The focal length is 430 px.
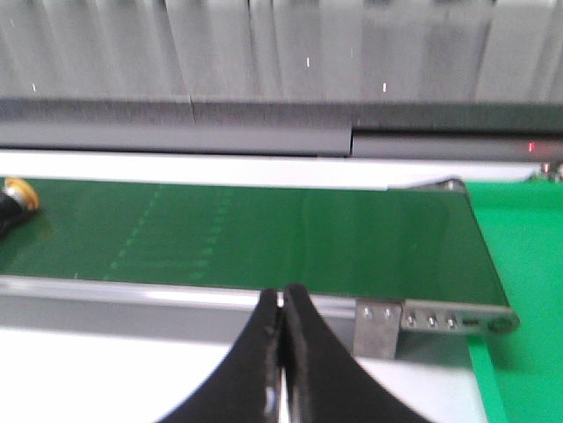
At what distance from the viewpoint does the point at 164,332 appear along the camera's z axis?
0.388m

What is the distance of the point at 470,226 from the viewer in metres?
0.383

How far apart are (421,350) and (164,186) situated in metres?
0.294

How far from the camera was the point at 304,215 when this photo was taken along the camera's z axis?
0.407 meters

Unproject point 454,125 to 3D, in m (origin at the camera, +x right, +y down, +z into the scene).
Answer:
(0.222, -0.100, 0.568)

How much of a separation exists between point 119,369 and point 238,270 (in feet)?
0.425

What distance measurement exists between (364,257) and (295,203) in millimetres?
98

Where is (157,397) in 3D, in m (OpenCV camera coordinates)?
(-0.100, 0.152, 0.338)

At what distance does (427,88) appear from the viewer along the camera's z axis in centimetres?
59.5

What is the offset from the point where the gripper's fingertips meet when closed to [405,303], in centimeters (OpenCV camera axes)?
(8.7, 4.2, 19.7)

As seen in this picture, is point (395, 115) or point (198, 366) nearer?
point (198, 366)

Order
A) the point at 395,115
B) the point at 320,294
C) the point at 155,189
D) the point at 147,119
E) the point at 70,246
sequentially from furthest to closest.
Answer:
the point at 147,119, the point at 395,115, the point at 155,189, the point at 70,246, the point at 320,294

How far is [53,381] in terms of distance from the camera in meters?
0.353

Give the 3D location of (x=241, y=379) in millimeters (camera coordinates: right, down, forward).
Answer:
(-7, 30, 73)

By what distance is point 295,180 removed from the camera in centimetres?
58.6

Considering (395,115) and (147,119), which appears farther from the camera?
(147,119)

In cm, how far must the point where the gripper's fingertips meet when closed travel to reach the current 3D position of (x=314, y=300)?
21.8

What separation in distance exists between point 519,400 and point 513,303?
0.097 metres

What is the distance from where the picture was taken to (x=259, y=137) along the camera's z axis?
62.3 cm

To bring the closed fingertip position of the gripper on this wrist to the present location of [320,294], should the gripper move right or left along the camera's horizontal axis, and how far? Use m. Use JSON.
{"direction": "right", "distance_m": 0.027}

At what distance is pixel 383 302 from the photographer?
318mm

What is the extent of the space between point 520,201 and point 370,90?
9.31 inches

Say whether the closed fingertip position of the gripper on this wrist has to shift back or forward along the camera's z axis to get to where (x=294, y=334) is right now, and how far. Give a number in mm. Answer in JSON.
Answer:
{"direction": "back", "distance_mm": 29}

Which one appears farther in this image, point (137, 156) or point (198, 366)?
point (137, 156)

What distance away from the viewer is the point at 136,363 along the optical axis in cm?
36.4

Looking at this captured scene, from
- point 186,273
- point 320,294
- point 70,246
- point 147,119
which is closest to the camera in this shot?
point 320,294

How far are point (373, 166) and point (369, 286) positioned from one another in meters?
0.308
